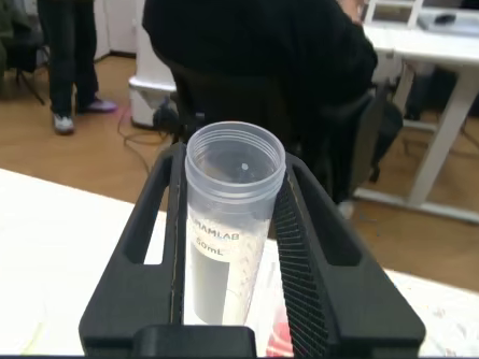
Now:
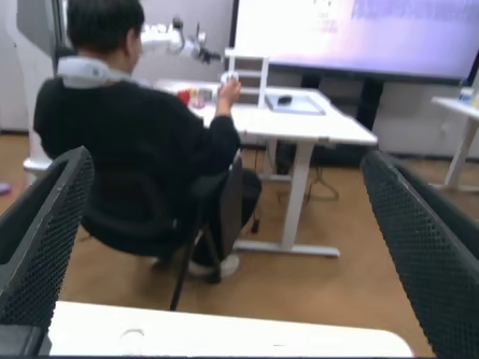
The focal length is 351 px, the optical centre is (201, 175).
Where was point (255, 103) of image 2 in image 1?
[404, 21]
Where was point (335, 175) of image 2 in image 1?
out of view
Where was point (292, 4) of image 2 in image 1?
out of view
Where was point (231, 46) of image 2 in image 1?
out of view
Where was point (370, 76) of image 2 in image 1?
out of view
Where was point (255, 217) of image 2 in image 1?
[378, 164]
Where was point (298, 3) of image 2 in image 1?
out of view
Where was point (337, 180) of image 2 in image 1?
out of view
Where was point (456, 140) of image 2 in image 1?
out of view
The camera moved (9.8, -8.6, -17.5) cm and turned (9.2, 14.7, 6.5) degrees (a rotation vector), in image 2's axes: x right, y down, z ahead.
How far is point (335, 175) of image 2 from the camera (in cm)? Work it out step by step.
In image 1: out of view, so can't triangulate
Depth by eye ≈ 293.6 cm
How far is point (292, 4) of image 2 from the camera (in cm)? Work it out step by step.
In image 1: out of view, so can't triangulate
Depth by eye ≈ 257.1 cm
